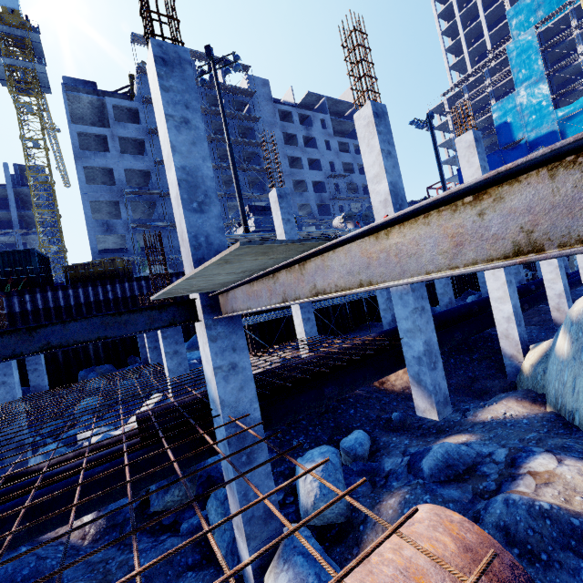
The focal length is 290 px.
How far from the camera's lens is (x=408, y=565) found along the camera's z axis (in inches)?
78.6

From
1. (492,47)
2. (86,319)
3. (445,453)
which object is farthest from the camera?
(492,47)

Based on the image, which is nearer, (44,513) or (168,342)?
(44,513)

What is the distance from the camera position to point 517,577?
6.33 feet

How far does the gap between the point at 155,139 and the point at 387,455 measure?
42739 millimetres

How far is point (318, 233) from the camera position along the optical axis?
669 inches

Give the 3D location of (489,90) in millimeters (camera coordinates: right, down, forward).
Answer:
(37170, -37683, 54688)

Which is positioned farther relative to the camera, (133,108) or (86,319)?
(133,108)

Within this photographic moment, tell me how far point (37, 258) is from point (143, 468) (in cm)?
1911

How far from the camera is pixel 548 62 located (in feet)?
156

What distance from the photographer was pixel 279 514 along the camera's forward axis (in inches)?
84.5

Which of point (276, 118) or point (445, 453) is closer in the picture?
point (445, 453)

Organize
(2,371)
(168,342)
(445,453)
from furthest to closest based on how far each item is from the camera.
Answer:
(2,371) > (168,342) > (445,453)

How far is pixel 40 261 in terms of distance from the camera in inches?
734

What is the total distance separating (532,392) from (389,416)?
425 centimetres

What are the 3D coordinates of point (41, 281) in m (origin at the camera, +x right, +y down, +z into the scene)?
(-15.60, -0.65, 18.19)

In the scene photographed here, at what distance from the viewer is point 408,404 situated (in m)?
10.1

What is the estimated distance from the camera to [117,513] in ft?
20.6

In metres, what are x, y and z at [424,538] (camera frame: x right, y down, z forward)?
(0.99, 1.85, 2.18)

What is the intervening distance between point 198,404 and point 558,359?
887cm

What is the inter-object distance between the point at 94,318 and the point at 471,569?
4609mm

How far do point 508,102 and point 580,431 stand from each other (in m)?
66.1

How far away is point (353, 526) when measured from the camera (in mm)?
5277
